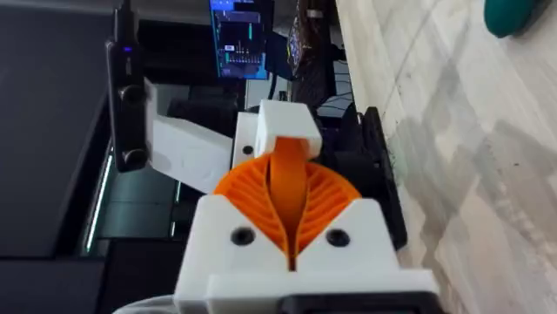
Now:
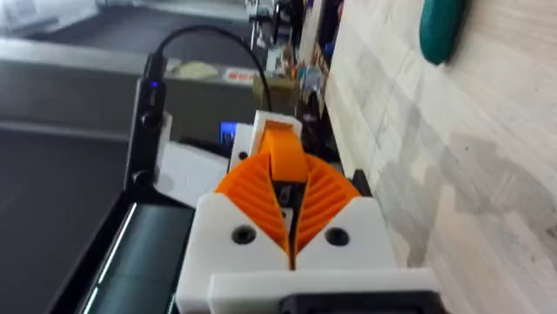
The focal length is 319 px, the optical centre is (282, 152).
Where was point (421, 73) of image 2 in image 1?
[467, 22]
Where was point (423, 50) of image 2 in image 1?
[483, 13]
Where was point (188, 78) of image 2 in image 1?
out of view
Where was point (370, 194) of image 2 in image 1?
[382, 144]
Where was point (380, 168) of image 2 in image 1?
[398, 119]
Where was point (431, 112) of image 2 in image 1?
[474, 85]
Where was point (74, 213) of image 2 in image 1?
[73, 104]
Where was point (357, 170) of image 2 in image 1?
[370, 107]
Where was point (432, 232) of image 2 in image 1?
[451, 218]
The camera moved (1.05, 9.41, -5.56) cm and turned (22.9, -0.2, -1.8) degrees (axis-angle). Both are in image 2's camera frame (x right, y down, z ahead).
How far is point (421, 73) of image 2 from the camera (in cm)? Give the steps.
Match in image 1: (467, 22)
Lens distortion: small
Without the rotation = (467, 22) rotated by (-22.9, 0.2, 1.8) degrees = (457, 161)
Parallax in y = 161 - 73 = 88 px
Pixels from centre = 161 - 152 = 9 px
Depth = (focal length * move down - pixels from centre * move ahead) / parallax = (319 * 9.41 - 9 * (-5.56)) / 88 = (3001.79 - (-50.04)) / 88 = 3051.83 / 88 = 34.7 cm
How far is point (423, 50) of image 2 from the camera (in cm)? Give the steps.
Match in image 1: (483, 13)
Lens distortion: small
Without the rotation = (483, 13) rotated by (-22.9, 0.2, 1.8) degrees = (470, 154)
Parallax in y = 154 - 50 = 104 px
Pixels from centre = 154 - 152 = 2 px
Depth = (focal length * move down - pixels from centre * move ahead) / parallax = (319 * 9.41 - 2 * (-5.56)) / 104 = (3001.79 - (-11.12)) / 104 = 3012.91 / 104 = 29.0 cm
